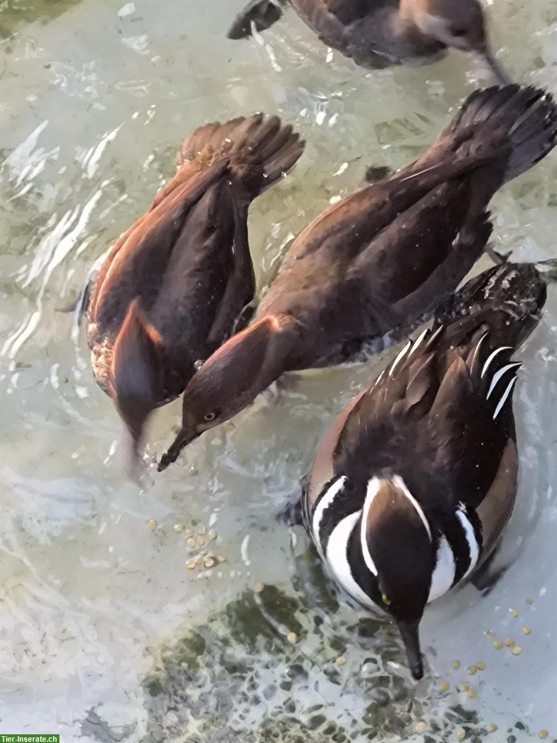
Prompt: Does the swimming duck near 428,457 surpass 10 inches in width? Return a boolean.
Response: False

